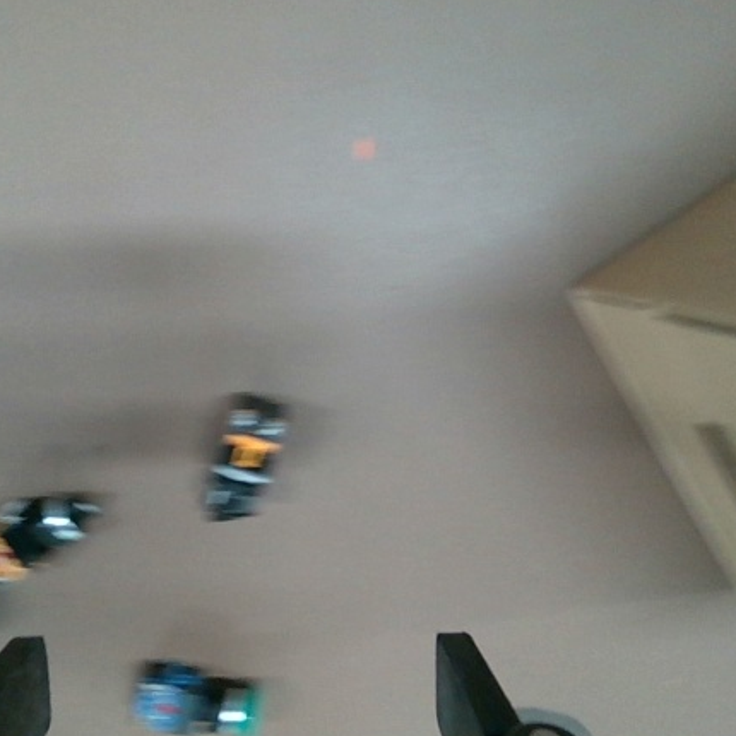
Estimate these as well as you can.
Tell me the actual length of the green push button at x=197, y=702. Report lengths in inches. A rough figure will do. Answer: Approximately 3 inches.
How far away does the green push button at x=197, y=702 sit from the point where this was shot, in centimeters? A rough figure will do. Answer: Approximately 43 centimeters.
